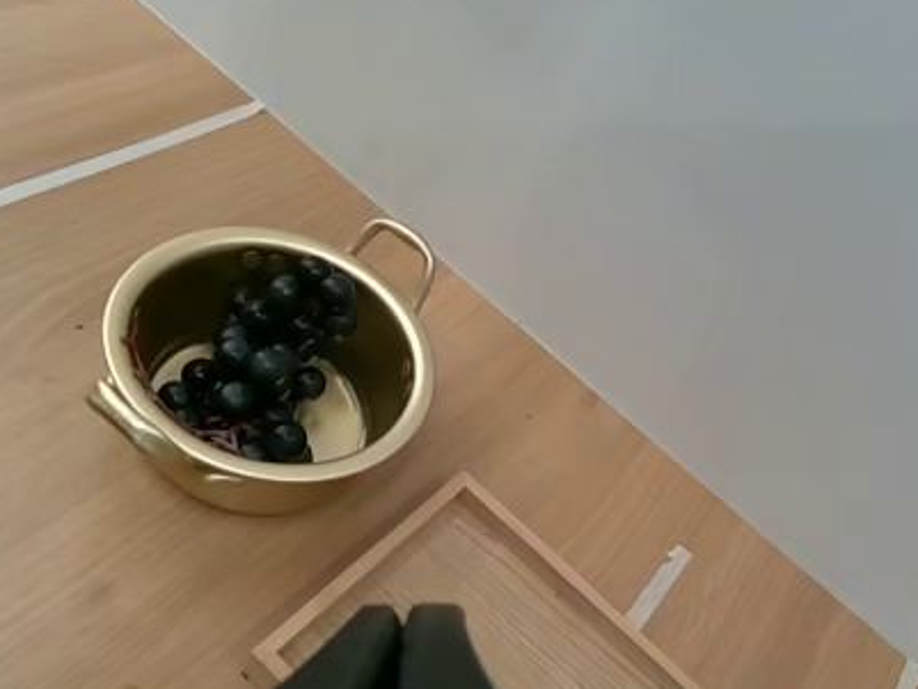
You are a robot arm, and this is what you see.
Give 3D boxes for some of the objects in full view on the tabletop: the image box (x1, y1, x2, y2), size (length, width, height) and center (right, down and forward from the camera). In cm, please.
- gold metal pot: [87, 220, 435, 515]; [16.2, 16.1, 9.3]; [-10.0, 1.5, 47.6] cm

